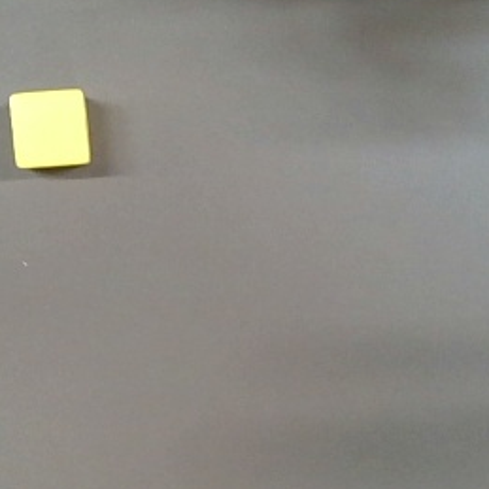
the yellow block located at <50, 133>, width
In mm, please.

My estimate is 49 mm.

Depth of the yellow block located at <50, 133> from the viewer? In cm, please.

About 48.7 cm.

